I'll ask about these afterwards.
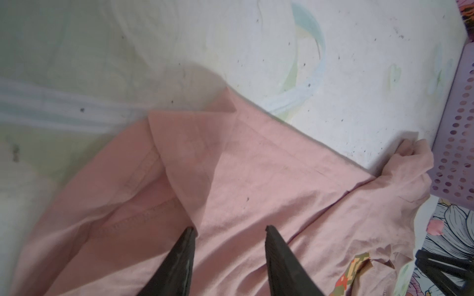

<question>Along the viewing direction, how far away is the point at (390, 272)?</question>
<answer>35.3 cm</answer>
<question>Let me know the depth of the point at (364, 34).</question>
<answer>18.9 cm</answer>
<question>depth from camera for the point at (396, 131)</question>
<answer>27.5 cm</answer>
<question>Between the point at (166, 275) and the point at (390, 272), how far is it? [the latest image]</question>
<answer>51.0 cm</answer>
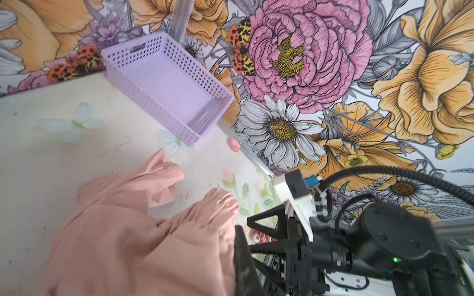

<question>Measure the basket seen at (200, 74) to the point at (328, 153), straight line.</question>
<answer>53.4 cm</answer>
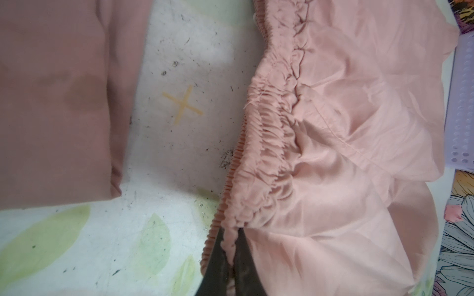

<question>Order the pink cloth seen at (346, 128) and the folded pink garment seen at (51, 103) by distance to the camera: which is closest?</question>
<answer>The folded pink garment</answer>
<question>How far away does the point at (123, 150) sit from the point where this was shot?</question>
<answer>11.7 cm</answer>
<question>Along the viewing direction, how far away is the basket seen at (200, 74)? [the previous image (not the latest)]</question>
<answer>63.4 cm</answer>
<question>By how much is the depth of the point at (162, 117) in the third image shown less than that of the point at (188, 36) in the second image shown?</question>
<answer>49.0 cm</answer>
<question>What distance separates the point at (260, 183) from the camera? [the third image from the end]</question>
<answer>15.3 cm</answer>
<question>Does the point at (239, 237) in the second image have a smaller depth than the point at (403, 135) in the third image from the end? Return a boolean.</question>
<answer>True</answer>
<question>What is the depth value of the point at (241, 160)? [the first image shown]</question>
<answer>13.9 cm</answer>
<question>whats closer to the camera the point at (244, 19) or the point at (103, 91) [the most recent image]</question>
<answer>The point at (103, 91)</answer>
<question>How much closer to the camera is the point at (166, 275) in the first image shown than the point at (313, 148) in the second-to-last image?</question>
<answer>52.7 cm</answer>
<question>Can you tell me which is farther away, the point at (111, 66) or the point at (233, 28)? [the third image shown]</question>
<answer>The point at (233, 28)</answer>
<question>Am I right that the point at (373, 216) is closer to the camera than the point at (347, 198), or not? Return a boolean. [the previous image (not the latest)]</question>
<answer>True</answer>
